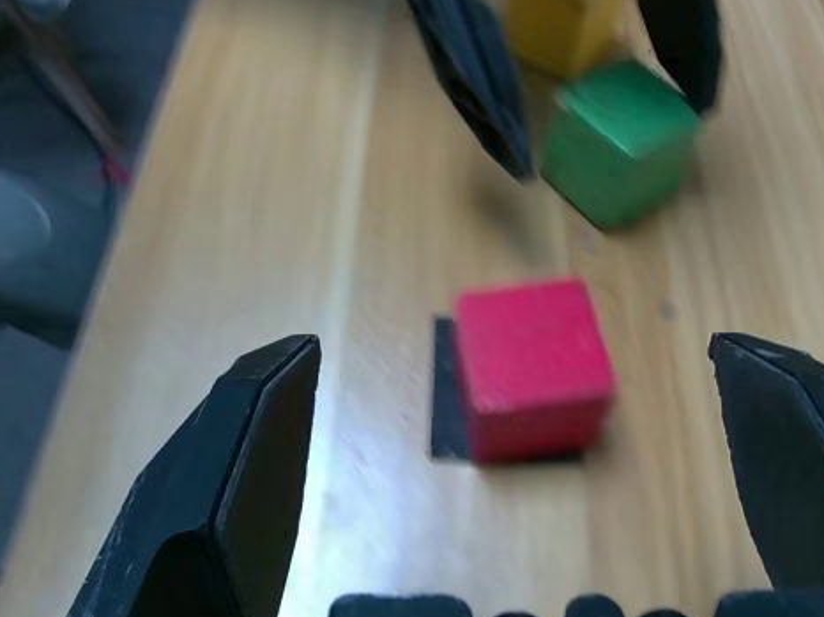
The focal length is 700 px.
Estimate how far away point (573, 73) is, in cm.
32.0
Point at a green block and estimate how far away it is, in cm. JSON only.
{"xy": [623, 128], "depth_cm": 24.6}
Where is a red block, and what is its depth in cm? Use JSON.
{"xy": [536, 372], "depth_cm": 19.6}
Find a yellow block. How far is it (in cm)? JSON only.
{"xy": [561, 22], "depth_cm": 30.3}
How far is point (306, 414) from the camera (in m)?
0.116
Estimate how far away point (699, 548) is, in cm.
20.5
